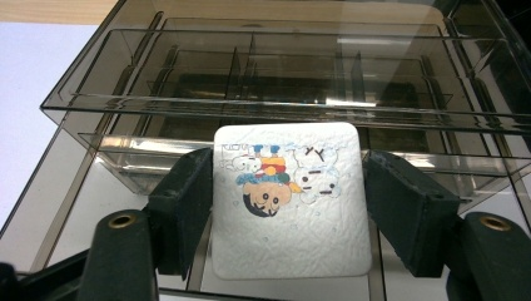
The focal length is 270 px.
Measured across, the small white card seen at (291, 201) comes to 0.048 meters.
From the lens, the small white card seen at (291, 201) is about 0.086 meters away.
